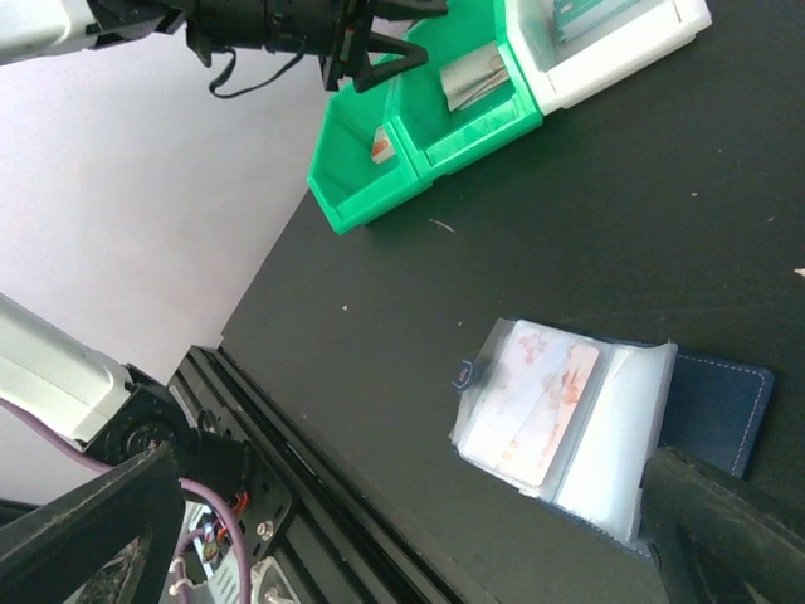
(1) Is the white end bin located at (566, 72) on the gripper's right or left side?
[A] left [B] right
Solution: B
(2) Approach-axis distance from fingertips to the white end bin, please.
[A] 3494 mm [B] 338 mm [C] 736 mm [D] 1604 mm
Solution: B
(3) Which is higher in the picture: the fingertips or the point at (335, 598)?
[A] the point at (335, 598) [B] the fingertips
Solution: B
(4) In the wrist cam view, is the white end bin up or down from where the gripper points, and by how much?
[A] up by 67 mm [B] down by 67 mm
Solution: A
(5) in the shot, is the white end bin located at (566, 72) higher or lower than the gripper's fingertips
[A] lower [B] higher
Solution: B
